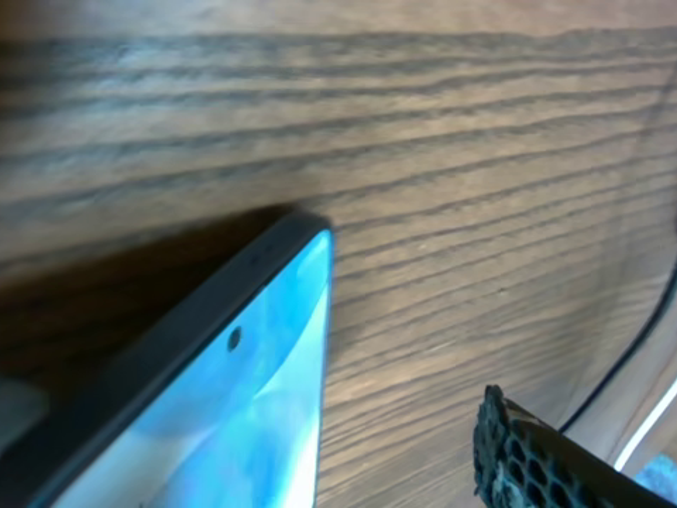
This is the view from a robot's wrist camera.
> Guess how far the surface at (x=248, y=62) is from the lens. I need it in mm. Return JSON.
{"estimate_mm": 75}
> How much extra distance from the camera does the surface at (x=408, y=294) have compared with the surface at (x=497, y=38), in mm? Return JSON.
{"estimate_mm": 26}
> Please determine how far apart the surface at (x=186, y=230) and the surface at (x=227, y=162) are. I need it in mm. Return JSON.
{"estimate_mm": 14}
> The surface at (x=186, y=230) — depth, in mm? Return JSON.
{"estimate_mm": 82}
